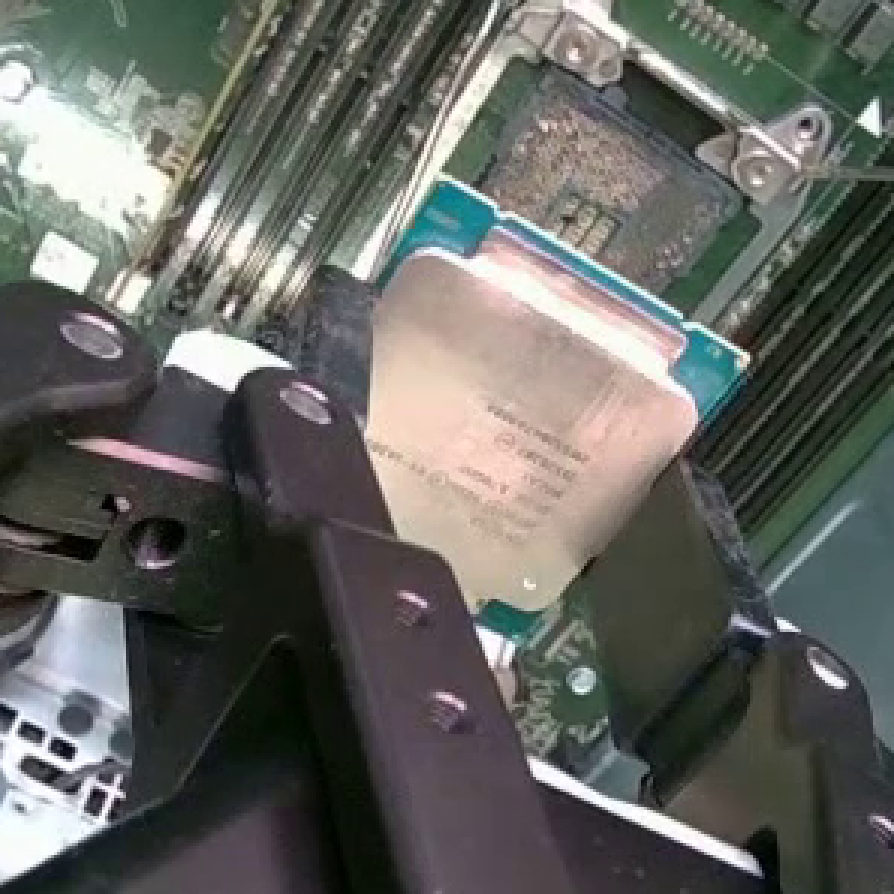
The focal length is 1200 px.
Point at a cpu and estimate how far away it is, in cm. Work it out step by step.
Position in the image: (522, 413)
Endpoints: (371, 328), (640, 498)
Apparent size = √((640 − 371)² + (498 − 328)²) = 318 px
Real size ≈ 4.1 cm
Depth = focal length × real size / apparent size = 1200 × 4.1 / 318 = 15.5 cm
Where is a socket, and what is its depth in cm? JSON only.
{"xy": [612, 139], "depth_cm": 25.3}
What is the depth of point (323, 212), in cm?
26.4
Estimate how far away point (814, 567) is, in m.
0.29
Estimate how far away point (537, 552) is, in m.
0.16
